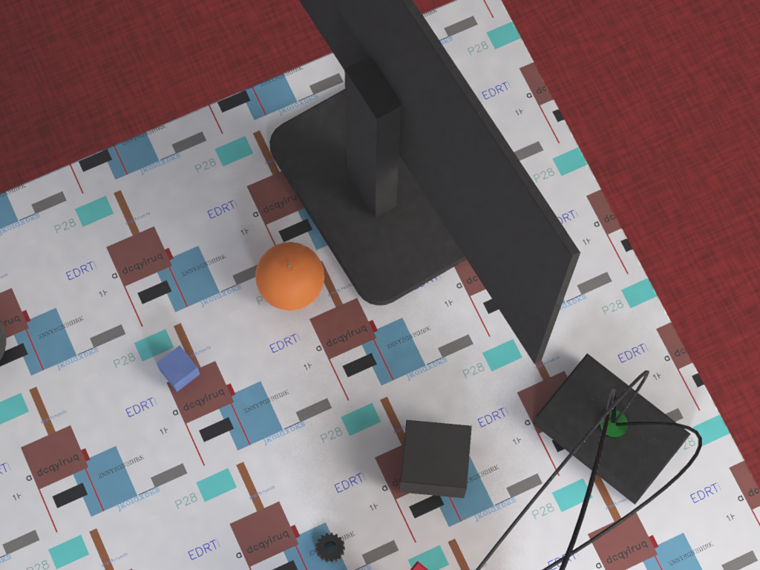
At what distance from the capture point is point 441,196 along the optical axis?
1695mm

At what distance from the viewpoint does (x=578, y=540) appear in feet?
5.96

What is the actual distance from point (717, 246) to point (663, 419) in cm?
86.7

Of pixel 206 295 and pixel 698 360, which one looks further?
pixel 698 360

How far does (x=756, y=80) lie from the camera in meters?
2.71

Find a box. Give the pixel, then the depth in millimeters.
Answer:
[436, 459], 1782 millimeters

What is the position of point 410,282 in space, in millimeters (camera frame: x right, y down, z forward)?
(31, -3, 1878)

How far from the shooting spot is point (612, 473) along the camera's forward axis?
1.80 metres

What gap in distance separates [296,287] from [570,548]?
0.45 metres

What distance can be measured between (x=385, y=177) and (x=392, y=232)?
0.11 meters

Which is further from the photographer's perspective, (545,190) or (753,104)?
(753,104)

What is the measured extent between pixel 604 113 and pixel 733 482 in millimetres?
966

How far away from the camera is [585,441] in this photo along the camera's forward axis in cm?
180.7

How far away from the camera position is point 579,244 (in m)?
1.90

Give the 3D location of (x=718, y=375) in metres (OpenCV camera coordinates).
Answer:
(0.465, 0.124, 2.584)

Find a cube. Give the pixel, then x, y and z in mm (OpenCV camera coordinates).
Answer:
[178, 368], at (-196, 81, 1832)

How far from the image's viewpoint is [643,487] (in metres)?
1.79

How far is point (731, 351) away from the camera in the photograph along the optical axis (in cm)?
259.4

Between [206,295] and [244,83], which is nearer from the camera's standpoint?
[206,295]
